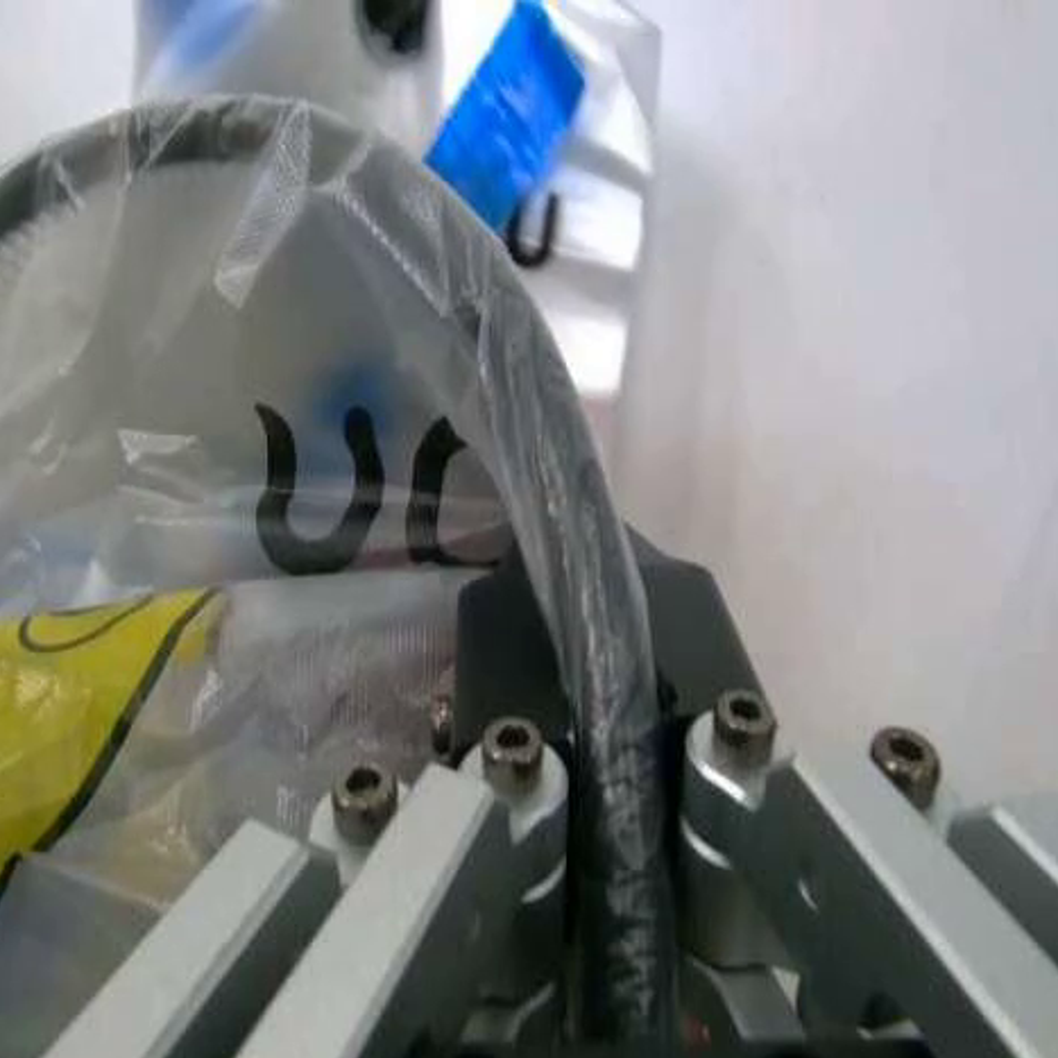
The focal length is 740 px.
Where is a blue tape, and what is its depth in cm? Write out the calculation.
Pixel: (501, 137)
Edge pixels: (468, 87), (560, 144)
Size in the image = √((560 − 468)² + (144 − 87)²) = 108 px
Physical size ≈ 5.4 cm
Depth = focal length × physical size ÷ size in the image = 740 × 5.4 ÷ 108 = 37.0 cm
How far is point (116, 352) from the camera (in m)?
0.148
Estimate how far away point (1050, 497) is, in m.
0.381
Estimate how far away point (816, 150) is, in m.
0.377
